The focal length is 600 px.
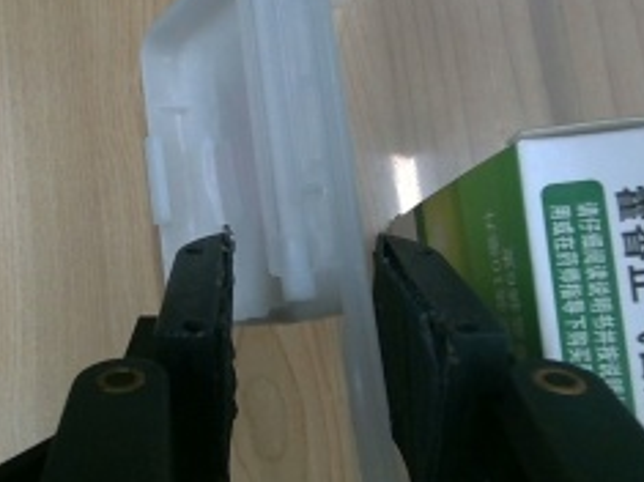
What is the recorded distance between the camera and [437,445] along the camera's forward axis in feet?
0.243

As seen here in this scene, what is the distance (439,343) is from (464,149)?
4.87 inches

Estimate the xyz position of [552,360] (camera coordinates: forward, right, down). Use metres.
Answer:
(0.086, 0.031, 0.016)

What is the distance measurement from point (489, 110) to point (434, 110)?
0.054 ft

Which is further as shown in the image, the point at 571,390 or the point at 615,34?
the point at 615,34

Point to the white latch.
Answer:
(248, 193)

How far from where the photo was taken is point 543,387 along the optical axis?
0.069 m

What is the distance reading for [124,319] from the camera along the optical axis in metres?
0.175

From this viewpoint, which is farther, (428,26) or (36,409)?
(428,26)

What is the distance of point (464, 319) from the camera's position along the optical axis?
0.074 m

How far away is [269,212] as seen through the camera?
0.085 m

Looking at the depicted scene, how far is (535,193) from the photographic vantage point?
89 millimetres

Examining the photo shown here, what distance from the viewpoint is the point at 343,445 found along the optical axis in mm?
175

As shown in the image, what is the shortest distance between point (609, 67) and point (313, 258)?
15.9 cm

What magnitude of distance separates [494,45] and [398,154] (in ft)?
0.150

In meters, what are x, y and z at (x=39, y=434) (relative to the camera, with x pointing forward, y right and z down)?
(0.169, -0.085, 0.058)

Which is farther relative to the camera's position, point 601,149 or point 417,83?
point 417,83

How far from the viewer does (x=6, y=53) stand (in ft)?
0.593
